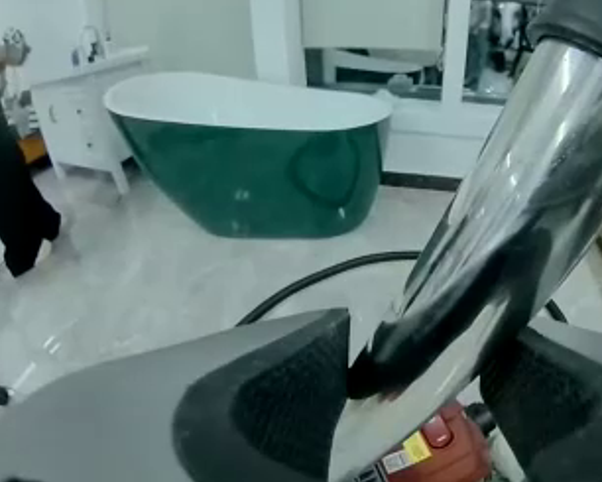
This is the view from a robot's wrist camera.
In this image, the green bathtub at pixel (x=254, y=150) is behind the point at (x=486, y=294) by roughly 0.96 m.
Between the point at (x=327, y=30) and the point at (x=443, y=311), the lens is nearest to the point at (x=443, y=311).
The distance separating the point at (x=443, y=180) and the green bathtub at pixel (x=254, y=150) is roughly 0.98 m.
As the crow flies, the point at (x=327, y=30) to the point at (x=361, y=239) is 1.09 m.
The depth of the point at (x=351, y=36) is 1.29 m.
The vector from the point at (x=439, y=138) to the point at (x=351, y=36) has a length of 0.72 m.
